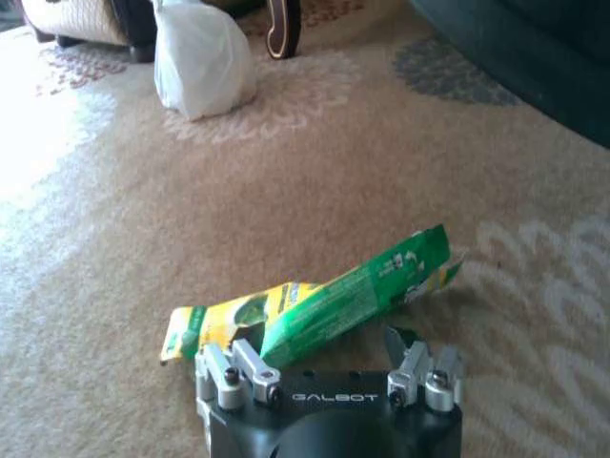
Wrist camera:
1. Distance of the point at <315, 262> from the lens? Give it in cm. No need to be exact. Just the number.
33
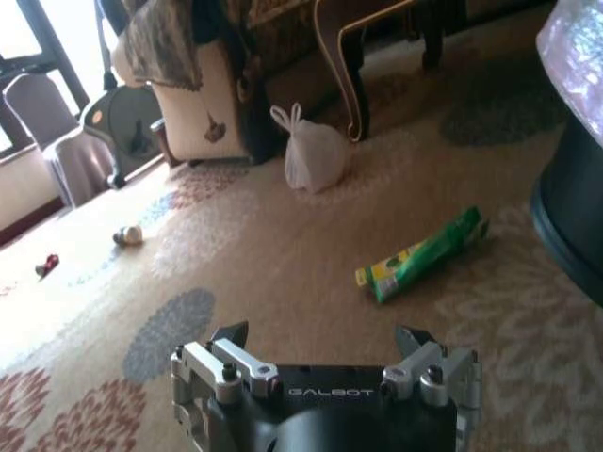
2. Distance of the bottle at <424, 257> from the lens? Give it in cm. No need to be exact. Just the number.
55
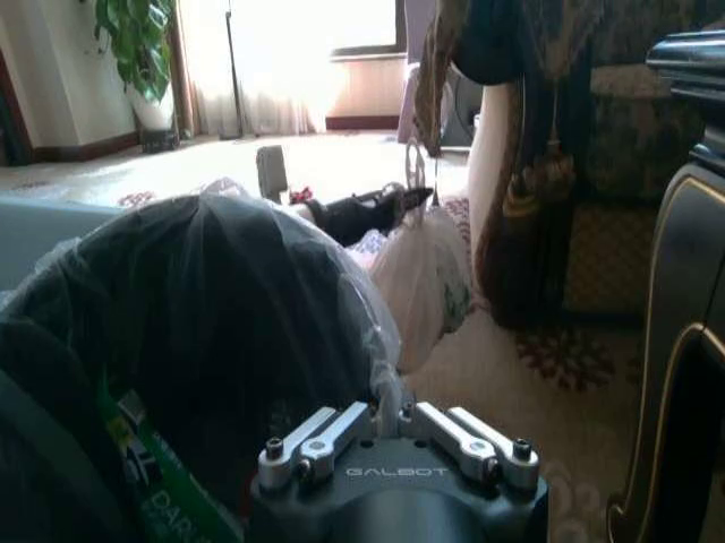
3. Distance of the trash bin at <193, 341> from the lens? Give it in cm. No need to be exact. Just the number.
23
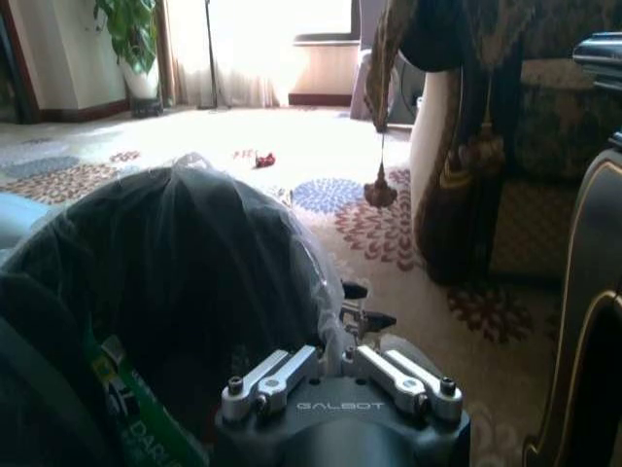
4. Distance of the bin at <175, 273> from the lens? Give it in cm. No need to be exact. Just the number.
23
